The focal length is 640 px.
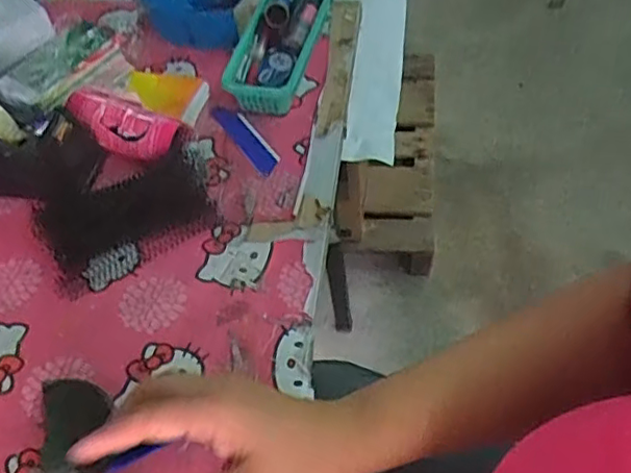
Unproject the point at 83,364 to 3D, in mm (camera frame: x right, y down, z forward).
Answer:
(-219, 121, 610)

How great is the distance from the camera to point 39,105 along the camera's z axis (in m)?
0.76

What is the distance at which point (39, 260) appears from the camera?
2.222 feet

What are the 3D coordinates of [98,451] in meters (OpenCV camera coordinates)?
(-0.114, 0.113, 0.340)

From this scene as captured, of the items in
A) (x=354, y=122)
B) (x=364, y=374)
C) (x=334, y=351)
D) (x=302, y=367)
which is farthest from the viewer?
(x=334, y=351)

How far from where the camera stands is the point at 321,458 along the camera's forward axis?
34.4 cm

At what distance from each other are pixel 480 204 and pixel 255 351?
0.97 meters

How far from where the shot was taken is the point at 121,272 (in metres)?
0.66

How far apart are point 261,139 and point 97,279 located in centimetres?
24.5

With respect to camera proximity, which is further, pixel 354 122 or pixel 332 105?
pixel 354 122

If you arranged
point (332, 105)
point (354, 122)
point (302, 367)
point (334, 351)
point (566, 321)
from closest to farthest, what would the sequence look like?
point (566, 321)
point (302, 367)
point (332, 105)
point (354, 122)
point (334, 351)

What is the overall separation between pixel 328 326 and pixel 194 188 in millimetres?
735

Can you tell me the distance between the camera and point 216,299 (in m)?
0.64

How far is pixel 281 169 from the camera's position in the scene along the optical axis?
72.8 cm

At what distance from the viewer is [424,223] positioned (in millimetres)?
1421

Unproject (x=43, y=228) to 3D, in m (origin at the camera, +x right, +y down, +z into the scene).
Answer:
(-0.293, -0.008, 0.696)

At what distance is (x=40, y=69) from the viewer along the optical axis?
0.79m

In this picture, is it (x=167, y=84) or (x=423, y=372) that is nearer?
(x=423, y=372)

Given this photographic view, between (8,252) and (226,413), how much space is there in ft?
1.48

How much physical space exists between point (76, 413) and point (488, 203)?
1128 mm

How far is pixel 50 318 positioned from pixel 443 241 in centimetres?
96.0

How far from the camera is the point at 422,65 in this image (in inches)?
66.08

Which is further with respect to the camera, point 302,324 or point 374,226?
point 374,226
